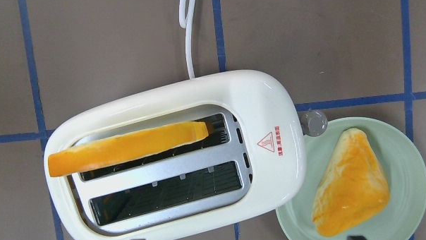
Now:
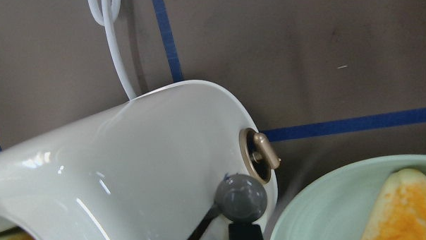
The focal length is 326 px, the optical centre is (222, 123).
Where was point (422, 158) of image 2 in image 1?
[361, 119]
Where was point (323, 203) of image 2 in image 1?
[306, 150]
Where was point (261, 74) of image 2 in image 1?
[277, 72]
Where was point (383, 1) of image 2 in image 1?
[343, 41]
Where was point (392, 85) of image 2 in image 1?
[345, 84]
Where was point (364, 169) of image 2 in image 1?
[332, 127]
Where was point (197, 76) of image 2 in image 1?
[236, 69]
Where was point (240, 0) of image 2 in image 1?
[270, 28]
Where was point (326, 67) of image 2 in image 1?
[313, 71]
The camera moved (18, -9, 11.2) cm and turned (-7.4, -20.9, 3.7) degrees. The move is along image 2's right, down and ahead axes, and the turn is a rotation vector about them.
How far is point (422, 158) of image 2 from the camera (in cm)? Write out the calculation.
Same point in image 1: (361, 119)
Lens distortion: small
Without the rotation = (361, 119) rotated by (7.4, 20.9, -3.7) degrees = (538, 53)
Parallax in x = 538 - 422 = 116 px
Pixels from centre = 538 - 222 = 316 px
Depth = (focal length * move right - pixels from centre * move ahead) / parallax = (326 * 18 - 316 * 11.2) / 116 = (5868 - 3539.2) / 116 = 2328.8 / 116 = 20.1 cm
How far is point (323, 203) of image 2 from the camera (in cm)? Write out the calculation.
Same point in image 1: (306, 150)
Lens distortion: small
Without the rotation = (306, 150) rotated by (7.4, 20.9, -3.7) degrees = (454, 98)
Parallax in x = 454 - 323 = 131 px
Pixels from centre = 454 - 222 = 232 px
Depth = (focal length * move right - pixels from centre * move ahead) / parallax = (326 * 18 - 232 * 11.2) / 131 = (5868 - 2598.4) / 131 = 3269.6 / 131 = 25.0 cm
